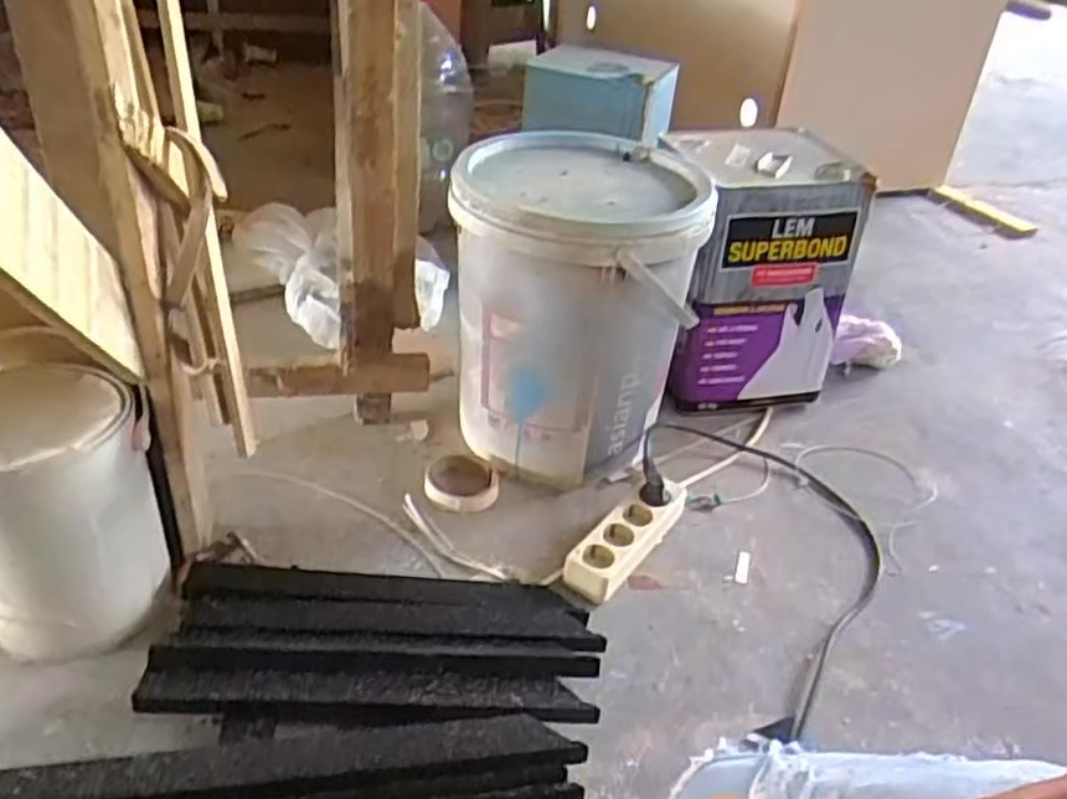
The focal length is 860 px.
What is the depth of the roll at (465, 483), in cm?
109.8
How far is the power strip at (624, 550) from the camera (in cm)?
102.2
